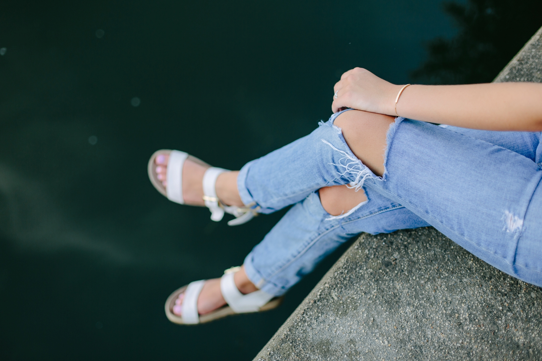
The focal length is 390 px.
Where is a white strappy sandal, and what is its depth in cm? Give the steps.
Position in the image: (229, 296)
Edges: (165, 307), (283, 296)
Apparent size = sqrt((283 - 165)**2 + (307 - 296)**2) = 119 px
Real size ~ 23.1 cm
Distance from the camera = focal length * real size / apparent size = 390 * 23.1 / 119 = 75.7 cm
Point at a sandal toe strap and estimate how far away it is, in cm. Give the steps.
Position in the image: (175, 176)
Edges: (174, 201), (177, 150)
Apparent size = sqrt((177 - 174)**2 + (201 - 150)**2) = 51 px
Real size ~ 9.6 cm
Distance from the camera = focal length * real size / apparent size = 390 * 9.6 / 51 = 73.4 cm
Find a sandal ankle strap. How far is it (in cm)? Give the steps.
Position in the image: (212, 193)
Edges: (210, 167), (215, 221)
Apparent size = sqrt((215 - 210)**2 + (221 - 167)**2) = 54 px
Real size ~ 9.8 cm
Distance from the camera = focal length * real size / apparent size = 390 * 9.8 / 54 = 70.8 cm
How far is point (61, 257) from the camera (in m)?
0.82
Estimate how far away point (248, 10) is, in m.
0.90
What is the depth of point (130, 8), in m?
0.89
